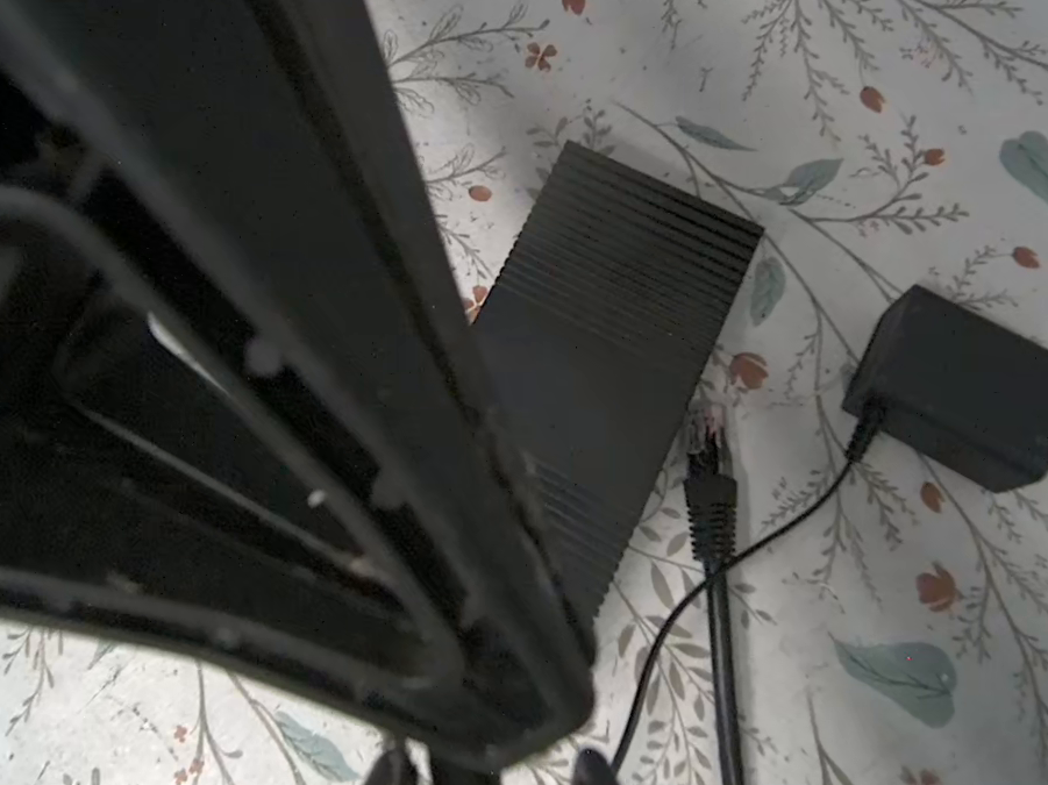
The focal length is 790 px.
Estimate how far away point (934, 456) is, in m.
0.23
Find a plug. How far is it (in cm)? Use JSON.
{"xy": [962, 389], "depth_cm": 21.6}
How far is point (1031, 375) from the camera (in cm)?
21.6
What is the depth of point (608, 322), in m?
0.23
